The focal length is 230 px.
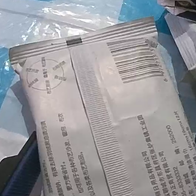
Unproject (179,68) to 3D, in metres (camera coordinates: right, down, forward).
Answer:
(0.062, -0.022, 0.166)

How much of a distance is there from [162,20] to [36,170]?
6.23 inches

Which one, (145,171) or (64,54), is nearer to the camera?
(145,171)

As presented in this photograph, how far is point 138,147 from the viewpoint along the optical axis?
0.10m

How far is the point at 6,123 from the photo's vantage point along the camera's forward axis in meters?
0.13

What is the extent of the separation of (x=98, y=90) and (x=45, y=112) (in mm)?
28

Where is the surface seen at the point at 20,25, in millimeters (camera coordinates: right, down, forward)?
(-62, -55, 166)

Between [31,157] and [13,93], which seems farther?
[13,93]

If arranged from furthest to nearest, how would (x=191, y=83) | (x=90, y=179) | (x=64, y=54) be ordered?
(x=191, y=83) → (x=64, y=54) → (x=90, y=179)

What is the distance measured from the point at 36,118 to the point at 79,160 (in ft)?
0.09

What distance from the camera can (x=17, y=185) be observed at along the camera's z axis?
0.268ft

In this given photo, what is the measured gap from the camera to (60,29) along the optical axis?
0.17 m

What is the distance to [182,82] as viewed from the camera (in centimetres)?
16.1

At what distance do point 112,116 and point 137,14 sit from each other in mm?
118

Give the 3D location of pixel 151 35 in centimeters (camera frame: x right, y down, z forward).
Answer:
(3.2, -3.7, 13.0)

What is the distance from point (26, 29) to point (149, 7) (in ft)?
0.36

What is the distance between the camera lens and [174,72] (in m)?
0.16

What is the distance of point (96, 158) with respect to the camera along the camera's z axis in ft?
0.32

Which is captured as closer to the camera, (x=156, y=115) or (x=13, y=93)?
(x=156, y=115)

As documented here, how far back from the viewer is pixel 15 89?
0.466ft

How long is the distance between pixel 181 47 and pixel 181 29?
1.4 cm

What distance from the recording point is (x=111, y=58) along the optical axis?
0.399ft

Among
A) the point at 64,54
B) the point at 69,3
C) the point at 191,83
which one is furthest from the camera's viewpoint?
the point at 69,3
